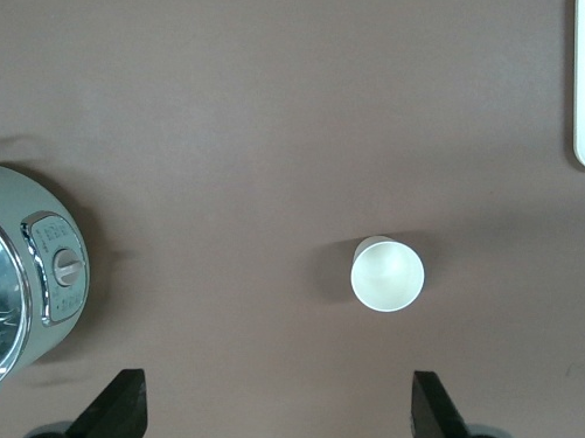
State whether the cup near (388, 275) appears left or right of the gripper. Right.
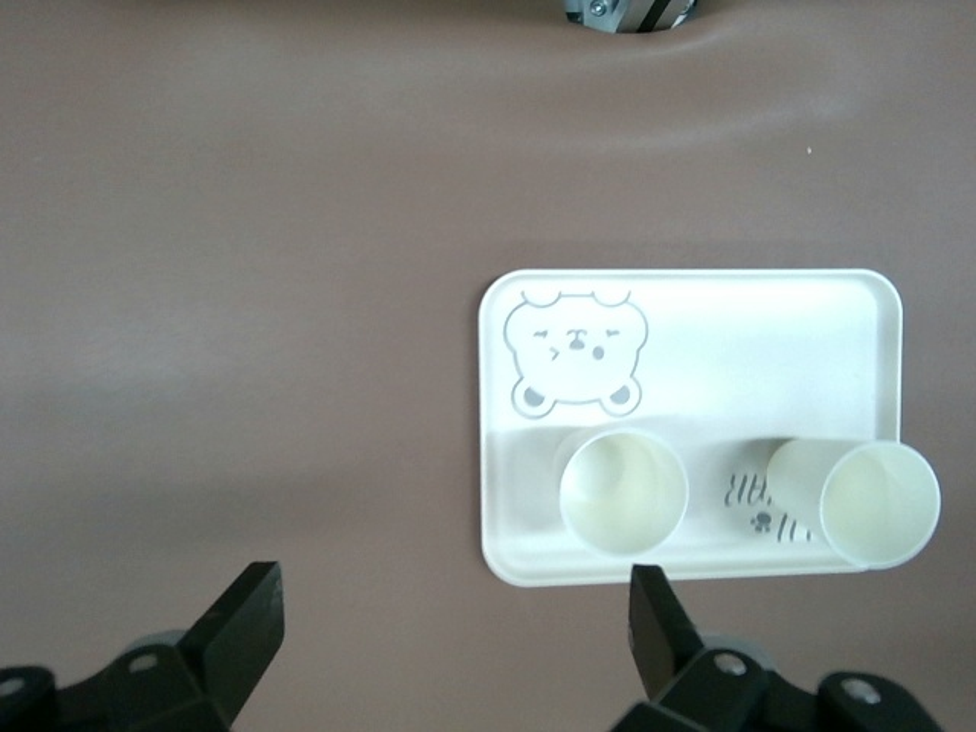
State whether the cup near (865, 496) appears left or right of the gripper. Right.
